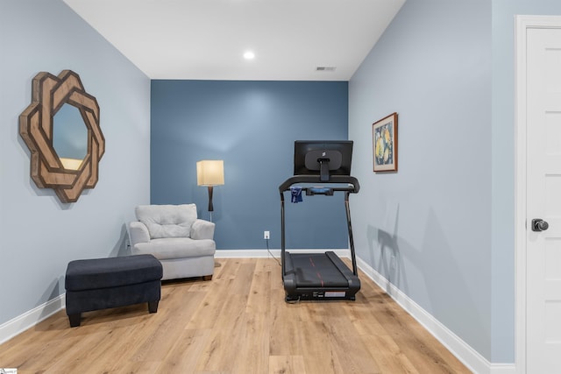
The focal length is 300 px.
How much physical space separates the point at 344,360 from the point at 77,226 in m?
2.71

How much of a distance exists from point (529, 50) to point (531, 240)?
1070 millimetres

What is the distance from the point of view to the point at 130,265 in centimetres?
260

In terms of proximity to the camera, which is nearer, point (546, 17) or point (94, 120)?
point (546, 17)

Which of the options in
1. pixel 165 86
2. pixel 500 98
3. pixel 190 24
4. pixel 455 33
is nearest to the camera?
pixel 500 98

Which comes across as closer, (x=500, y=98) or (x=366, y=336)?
(x=500, y=98)

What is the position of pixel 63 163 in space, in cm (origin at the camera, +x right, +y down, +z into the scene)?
(-196, -21, 273)

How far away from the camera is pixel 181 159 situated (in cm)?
479

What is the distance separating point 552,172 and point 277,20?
265 cm

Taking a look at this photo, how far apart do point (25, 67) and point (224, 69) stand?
244 cm

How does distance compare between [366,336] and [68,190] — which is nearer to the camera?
[366,336]

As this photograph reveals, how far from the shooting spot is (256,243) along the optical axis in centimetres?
482

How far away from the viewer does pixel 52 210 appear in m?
2.62

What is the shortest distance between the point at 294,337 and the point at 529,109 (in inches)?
82.3

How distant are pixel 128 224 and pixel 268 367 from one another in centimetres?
292

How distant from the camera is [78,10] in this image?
2906 millimetres

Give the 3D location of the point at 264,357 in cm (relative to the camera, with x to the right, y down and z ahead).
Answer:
(-11, 112, 197)

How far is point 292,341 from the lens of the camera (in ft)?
7.18

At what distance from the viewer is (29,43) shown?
238cm

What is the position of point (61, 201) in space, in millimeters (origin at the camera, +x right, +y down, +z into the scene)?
(-1985, 135, 2740)

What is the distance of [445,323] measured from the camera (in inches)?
83.8

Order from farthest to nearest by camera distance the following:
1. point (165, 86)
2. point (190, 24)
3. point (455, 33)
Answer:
point (165, 86), point (190, 24), point (455, 33)

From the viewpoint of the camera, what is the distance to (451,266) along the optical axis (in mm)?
2064
